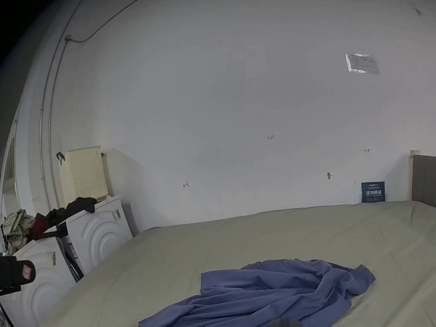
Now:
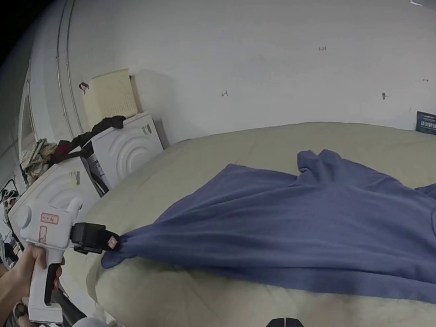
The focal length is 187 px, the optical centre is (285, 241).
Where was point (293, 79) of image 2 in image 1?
[246, 170]
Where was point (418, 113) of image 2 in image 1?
[363, 184]
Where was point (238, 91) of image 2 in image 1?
[198, 183]
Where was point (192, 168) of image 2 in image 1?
[158, 274]
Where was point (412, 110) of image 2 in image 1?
[356, 183]
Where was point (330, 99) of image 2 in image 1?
[280, 186]
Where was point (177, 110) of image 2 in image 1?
[144, 197]
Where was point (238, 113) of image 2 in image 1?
[199, 204]
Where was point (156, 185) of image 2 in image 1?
[128, 287]
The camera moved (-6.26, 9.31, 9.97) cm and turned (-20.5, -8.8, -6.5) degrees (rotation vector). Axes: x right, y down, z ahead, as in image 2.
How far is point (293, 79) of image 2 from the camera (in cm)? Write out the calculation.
Same point in image 1: (246, 170)
Lens distortion: too large to triangulate
Estimated depth: about 82.0 cm
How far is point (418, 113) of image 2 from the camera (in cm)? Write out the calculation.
Same point in image 1: (363, 184)
Lens distortion: too large to triangulate
Estimated depth: about 76.2 cm
